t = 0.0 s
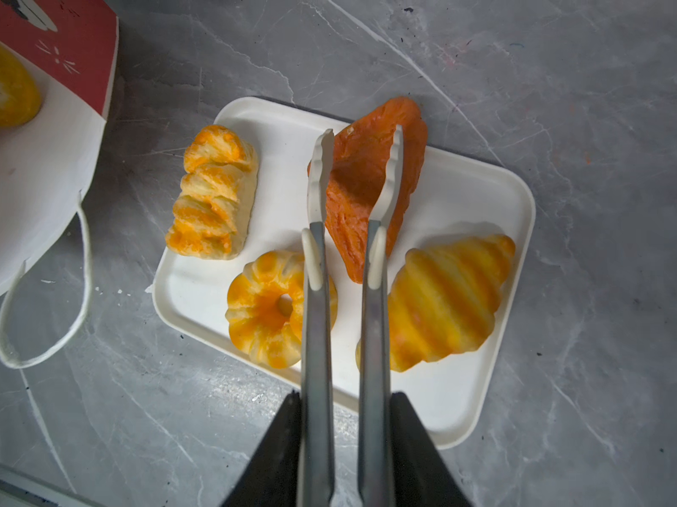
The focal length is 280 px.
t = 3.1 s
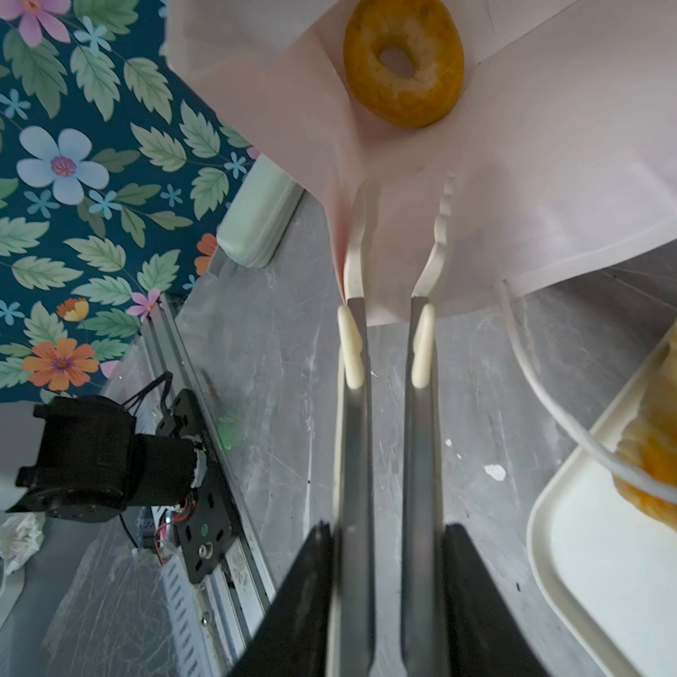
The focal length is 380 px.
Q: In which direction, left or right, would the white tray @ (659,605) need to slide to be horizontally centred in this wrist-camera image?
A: Left
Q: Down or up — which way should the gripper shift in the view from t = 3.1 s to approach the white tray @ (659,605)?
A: Down
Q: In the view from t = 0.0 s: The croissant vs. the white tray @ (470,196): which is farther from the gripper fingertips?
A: The white tray
